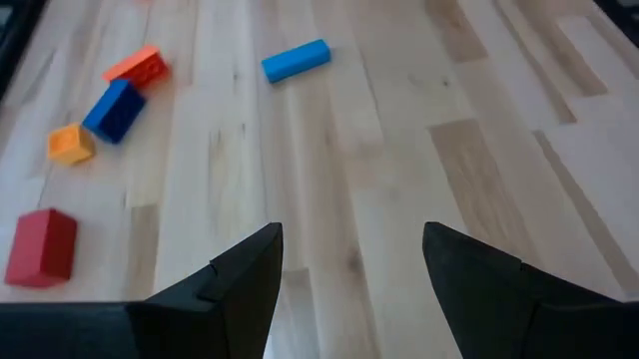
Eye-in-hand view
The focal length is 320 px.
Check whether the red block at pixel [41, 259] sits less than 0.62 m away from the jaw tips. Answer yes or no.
Yes.
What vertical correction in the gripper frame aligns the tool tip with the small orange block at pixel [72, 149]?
Down 0.023 m.
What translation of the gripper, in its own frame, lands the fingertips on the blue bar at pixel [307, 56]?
Left 0.028 m / up 0.065 m / forward 0.288 m.
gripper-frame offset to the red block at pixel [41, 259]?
Left 0.237 m / down 0.091 m / forward 0.124 m.
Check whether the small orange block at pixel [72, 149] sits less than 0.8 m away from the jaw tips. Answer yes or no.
Yes.
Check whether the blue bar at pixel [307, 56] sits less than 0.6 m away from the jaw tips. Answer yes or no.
Yes.
